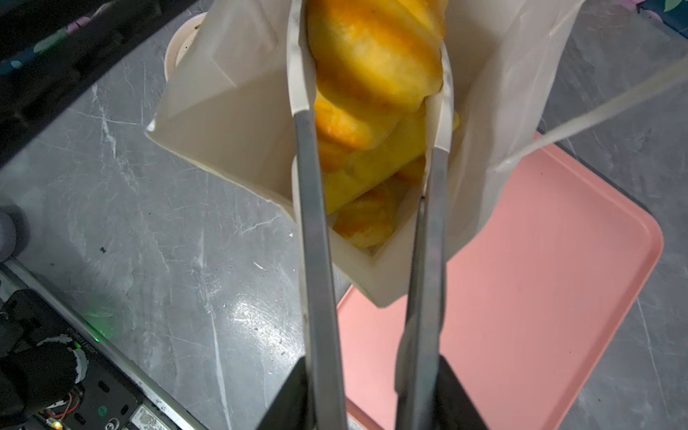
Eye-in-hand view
For the spot at pixel (421, 371) and the spot at pixel (230, 377), whose distance to the camera is larger? -> the spot at pixel (230, 377)
Which is closer to where the photo was taken from, the spot at pixel (76, 131) or the spot at pixel (148, 31)? -> the spot at pixel (148, 31)
Tell me the distance between the camera and the spot at pixel (111, 15). -> around 8.9 centimetres
Please tell me the depth of the spot at pixel (137, 34) as seen from the camera. -> around 9.4 centimetres
